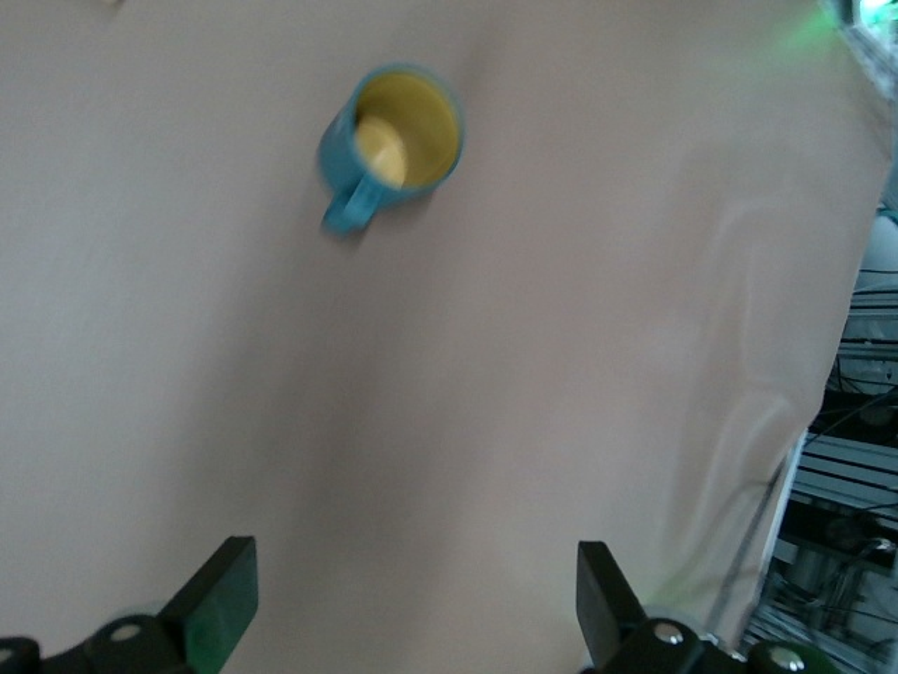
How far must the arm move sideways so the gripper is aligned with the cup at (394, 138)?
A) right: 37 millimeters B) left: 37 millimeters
B

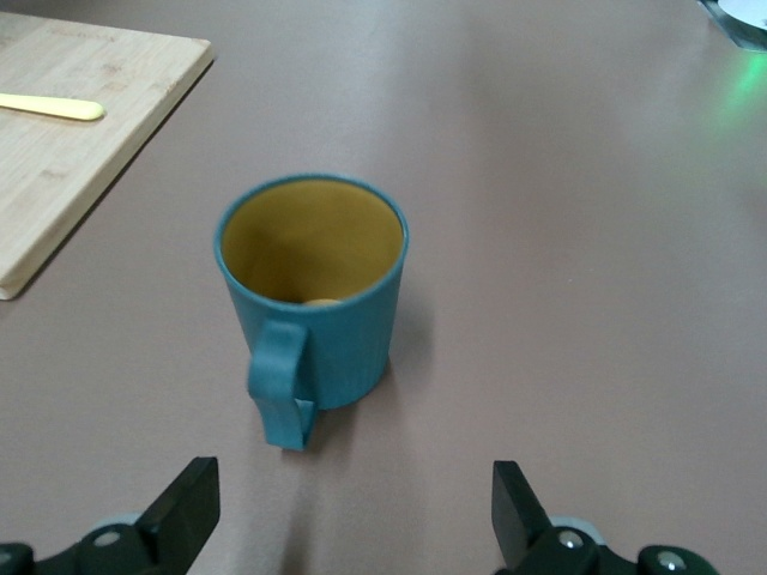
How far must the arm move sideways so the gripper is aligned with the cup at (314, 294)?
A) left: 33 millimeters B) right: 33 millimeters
A

